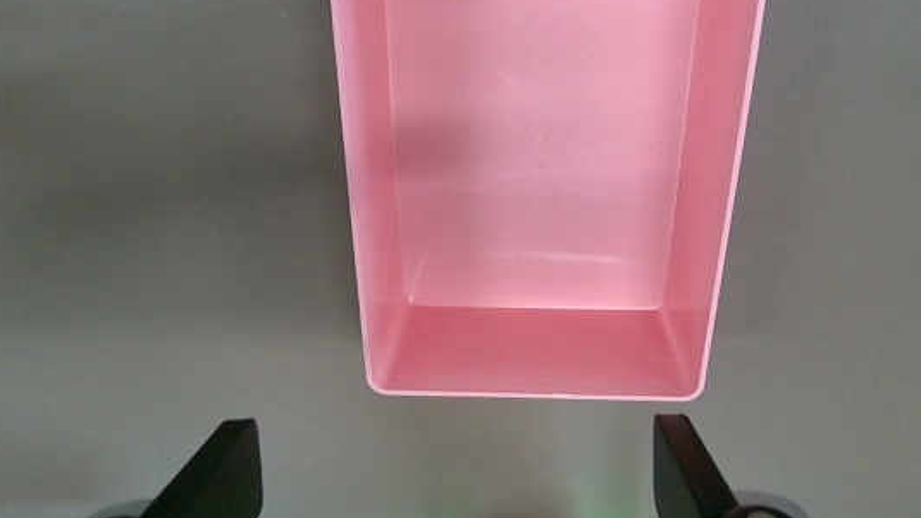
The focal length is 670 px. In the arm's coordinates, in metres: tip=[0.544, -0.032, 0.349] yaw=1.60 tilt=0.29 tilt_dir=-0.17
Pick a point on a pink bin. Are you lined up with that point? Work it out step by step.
Pink bin: at (544, 78)
Where the gripper would land: (508, 79)
Gap right in the picture ≈ 0.026 m
Gap up in the picture ≈ 0.001 m
Picture right, in the arm's axes = (cos(yaw), sin(yaw)) = (cos(1.60), sin(1.60)) = (-0.029, 1.000)
Picture up, in the arm's axes = (-sin(yaw), cos(yaw)) = (-1.000, -0.029)
Move = gap right * picture right + gap up * picture up = 0.026 * (-0.029, 1.000) + 0.001 * (-1.000, -0.029) = (-0.002, 0.026) m
Target = tip + move = (0.544, -0.032) + (-0.002, 0.026) = (0.542, -0.006) m
Length of the move = sqrt((-0.002)^2 + 0.026^2) = 0.026 m
Lined up (within 0.02 m)? 0.026 >= 0.02, so no
